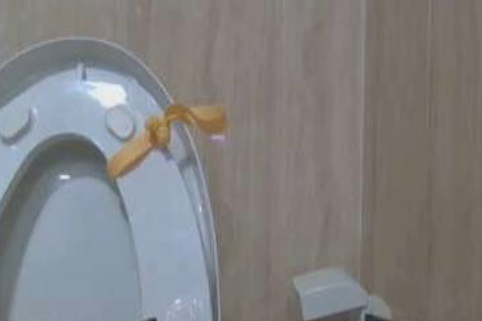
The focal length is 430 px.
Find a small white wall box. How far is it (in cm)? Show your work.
Position in the image: (330, 292)
Edge pixels: (300, 298), (358, 284)
Size in pixels = √((358 - 300)² + (298 - 284)²) = 60 px
Real size ≈ 10.2 cm
Depth = focal length × real size / size in pixels = 430 × 10.2 / 60 = 73.1 cm
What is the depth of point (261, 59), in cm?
83.5
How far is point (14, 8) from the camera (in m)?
0.782
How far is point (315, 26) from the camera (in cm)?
84.0
